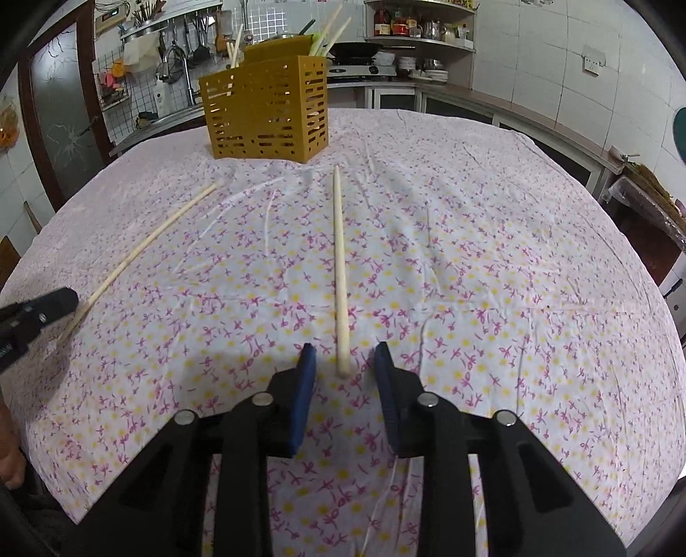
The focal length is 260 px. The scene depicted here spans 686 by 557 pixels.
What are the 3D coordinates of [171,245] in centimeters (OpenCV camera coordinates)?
(-14.6, -3.1, 18.8)

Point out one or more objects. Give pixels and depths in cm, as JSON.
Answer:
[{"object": "floral tablecloth", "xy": [493, 257], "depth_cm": 16.5}, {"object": "yellow slotted utensil holder", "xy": [266, 112], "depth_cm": 24.6}]

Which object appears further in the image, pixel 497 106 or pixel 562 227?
pixel 497 106

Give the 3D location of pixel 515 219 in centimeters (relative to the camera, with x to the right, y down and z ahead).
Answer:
(15.6, -5.7, 19.9)

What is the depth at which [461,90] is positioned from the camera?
3.674ft

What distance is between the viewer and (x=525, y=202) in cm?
22.1

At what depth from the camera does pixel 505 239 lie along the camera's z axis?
0.179m

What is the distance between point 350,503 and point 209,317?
0.404 ft

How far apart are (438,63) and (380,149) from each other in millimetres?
1797

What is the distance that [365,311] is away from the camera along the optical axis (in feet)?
0.463

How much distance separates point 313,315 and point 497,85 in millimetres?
1890

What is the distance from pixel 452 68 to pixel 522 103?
0.604 m

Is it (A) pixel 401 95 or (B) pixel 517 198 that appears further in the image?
(A) pixel 401 95

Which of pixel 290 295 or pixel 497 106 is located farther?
pixel 497 106

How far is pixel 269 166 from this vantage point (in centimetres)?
27.4

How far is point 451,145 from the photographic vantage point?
32.5 cm

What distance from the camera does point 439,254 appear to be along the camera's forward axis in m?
0.168

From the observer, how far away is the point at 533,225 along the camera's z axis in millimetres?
194
